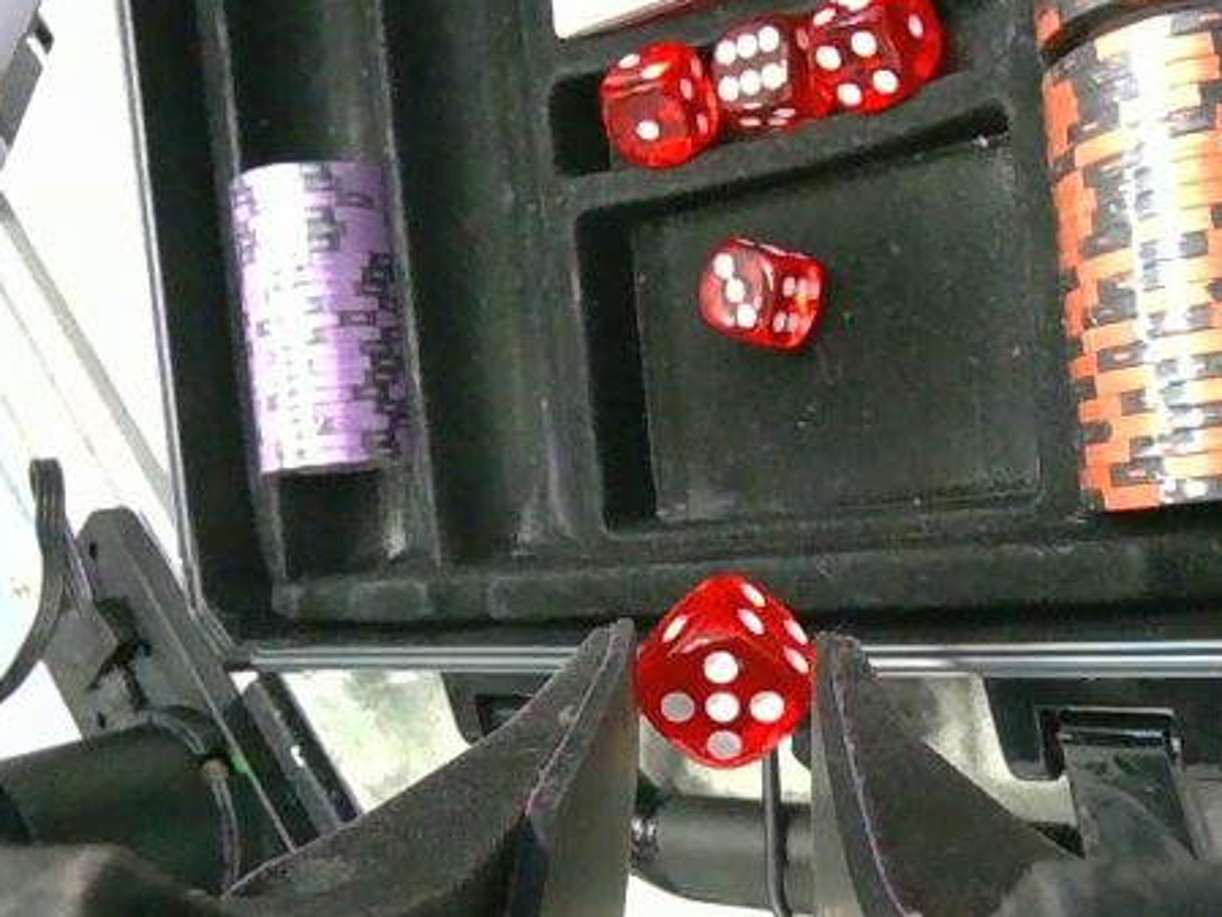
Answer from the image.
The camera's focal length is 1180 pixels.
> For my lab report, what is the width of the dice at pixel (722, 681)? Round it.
2 cm wide.
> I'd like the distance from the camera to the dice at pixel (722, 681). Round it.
Roughly 14 cm.
